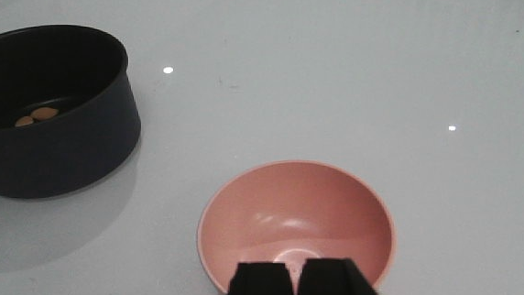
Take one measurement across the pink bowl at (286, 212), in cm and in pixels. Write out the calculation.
True size ≈ 15.0 cm
Edge pixels: (197, 229), (391, 220)
Size in the image = √((391 - 197)² + (229 - 220)²) = 194 px
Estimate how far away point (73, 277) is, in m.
0.363
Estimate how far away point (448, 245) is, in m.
0.378
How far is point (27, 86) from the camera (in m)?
0.495
